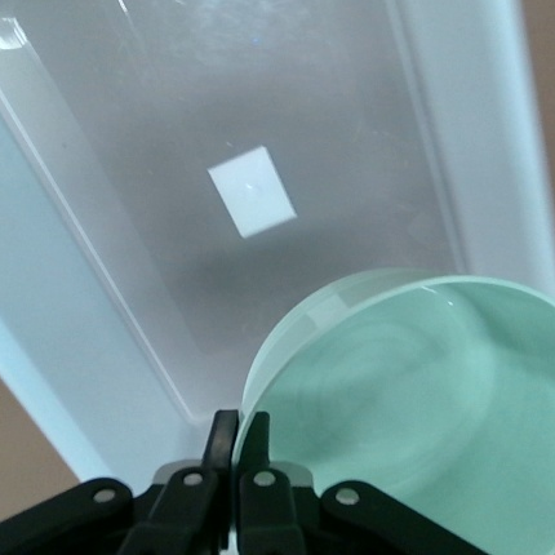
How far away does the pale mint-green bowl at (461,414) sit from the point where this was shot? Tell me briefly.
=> 20.0 cm.
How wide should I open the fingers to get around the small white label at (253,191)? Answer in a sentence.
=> My estimate is 3.4 cm.
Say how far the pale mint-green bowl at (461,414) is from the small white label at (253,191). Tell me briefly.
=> roughly 15.9 cm
